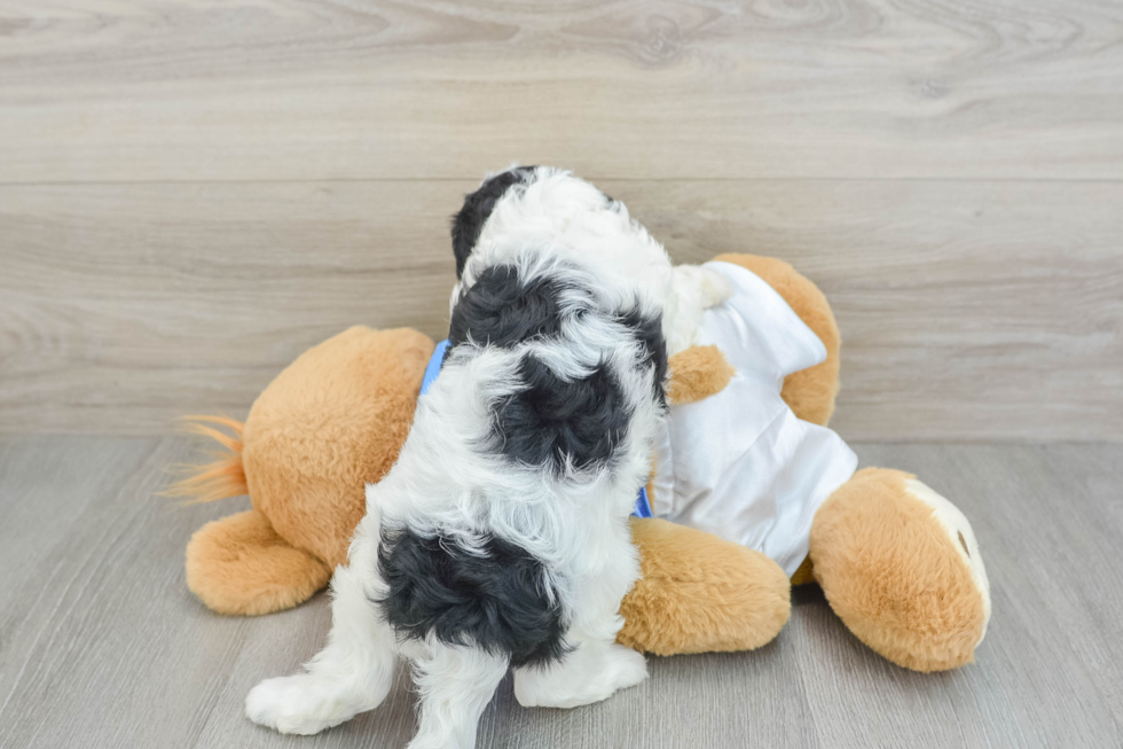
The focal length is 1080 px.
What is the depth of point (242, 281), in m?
0.67
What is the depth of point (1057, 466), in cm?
67.6
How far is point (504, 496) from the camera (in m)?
0.43
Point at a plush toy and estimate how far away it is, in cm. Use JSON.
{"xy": [699, 478], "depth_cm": 53.9}
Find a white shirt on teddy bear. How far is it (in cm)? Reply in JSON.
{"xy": [751, 432], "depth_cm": 54.4}
